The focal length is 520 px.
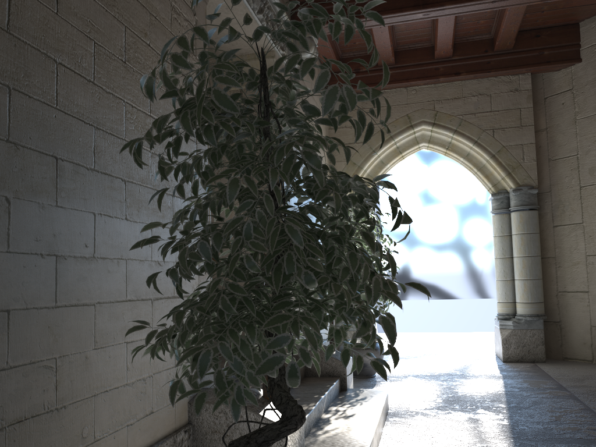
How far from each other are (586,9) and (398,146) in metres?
2.13

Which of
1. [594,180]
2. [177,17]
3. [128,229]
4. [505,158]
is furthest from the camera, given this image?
[505,158]

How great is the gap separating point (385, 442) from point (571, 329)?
3290 millimetres

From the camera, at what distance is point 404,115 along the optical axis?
5.59 metres

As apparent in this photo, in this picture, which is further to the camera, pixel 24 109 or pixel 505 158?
pixel 505 158

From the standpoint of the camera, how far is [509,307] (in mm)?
5344

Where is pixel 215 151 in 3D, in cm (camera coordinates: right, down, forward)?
(-21, -24, 129)

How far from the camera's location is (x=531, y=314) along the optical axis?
513 centimetres

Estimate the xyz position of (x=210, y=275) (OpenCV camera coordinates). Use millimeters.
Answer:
(-197, 62, 1169)

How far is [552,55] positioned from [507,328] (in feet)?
9.10

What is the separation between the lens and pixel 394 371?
4.85 meters

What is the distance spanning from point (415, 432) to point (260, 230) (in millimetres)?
2207

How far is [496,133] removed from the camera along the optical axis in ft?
17.5

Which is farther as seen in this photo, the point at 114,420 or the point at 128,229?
the point at 128,229

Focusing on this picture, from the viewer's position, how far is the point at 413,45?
545 cm

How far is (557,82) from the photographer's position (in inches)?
208

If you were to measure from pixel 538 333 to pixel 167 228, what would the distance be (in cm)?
433

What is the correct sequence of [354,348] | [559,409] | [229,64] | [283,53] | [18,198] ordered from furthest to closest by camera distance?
[354,348] > [283,53] > [559,409] > [18,198] > [229,64]

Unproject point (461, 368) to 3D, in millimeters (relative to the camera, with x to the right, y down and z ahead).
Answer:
(1560, 1152, 4925)

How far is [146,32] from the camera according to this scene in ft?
6.37

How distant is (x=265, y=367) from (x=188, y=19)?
184 cm

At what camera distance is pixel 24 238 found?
4.26 feet
